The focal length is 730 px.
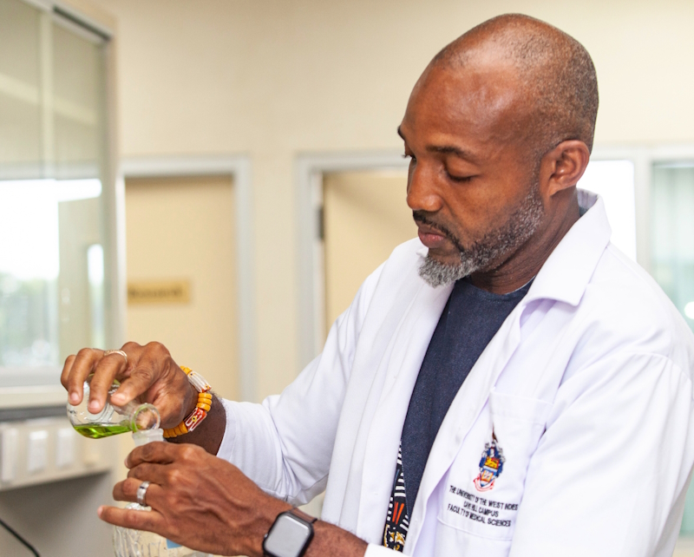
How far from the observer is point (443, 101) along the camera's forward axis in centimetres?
112

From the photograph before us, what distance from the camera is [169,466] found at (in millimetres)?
854

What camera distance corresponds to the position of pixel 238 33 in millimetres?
3424

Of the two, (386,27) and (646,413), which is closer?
(646,413)

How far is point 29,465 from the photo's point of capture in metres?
1.69

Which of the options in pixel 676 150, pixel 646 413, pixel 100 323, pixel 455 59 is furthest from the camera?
pixel 676 150

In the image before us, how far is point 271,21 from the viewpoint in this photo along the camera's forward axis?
341cm

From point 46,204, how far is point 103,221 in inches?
8.2

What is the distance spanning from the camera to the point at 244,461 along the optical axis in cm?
129

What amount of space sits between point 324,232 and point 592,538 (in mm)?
2631

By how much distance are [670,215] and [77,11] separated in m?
2.62

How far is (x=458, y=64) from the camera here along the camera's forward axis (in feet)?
3.71

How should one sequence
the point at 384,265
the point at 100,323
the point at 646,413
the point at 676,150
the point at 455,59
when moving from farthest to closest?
the point at 676,150
the point at 100,323
the point at 384,265
the point at 455,59
the point at 646,413

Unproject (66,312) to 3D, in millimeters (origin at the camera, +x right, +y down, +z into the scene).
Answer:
(-822, 100, 2129)

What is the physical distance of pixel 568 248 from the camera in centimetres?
114

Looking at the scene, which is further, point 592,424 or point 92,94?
point 92,94

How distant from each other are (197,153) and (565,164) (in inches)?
98.9

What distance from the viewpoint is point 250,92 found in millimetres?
3412

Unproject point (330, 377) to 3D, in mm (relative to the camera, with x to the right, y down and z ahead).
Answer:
(-31, 192, 1401)

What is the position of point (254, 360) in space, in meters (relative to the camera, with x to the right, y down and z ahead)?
(-0.43, 0.38, 3.37)

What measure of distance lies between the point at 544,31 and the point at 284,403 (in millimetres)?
804

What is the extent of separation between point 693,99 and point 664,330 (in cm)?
271
